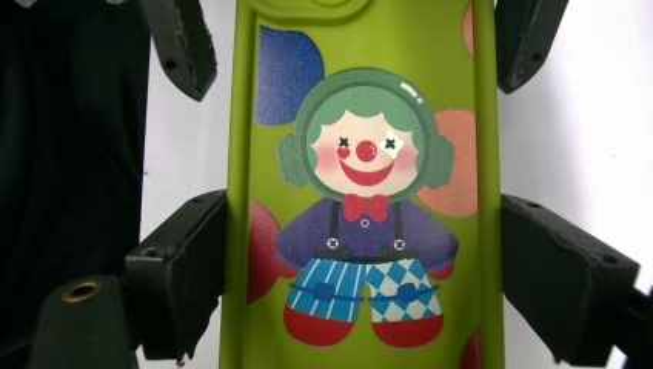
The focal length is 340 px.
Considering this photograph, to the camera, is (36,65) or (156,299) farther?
(36,65)

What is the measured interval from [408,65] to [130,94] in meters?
0.237

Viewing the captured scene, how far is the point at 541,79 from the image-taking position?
19.8 cm

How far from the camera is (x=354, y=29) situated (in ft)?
0.288

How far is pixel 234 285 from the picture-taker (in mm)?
79

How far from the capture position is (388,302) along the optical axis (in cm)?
7.9

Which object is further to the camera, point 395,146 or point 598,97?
point 598,97

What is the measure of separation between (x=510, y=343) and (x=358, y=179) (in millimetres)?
144

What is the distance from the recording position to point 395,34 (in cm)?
8.8

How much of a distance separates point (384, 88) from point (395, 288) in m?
0.050

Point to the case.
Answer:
(362,191)

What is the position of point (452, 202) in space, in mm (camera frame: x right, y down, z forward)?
(31, 4, 83)

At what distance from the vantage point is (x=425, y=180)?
0.083m

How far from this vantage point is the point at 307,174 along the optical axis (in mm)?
83

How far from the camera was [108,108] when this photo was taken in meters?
0.247

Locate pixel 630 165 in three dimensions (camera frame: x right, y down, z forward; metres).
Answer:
(0.172, -0.011, 0.188)

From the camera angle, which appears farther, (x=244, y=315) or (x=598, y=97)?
(x=598, y=97)

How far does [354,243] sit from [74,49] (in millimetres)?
284
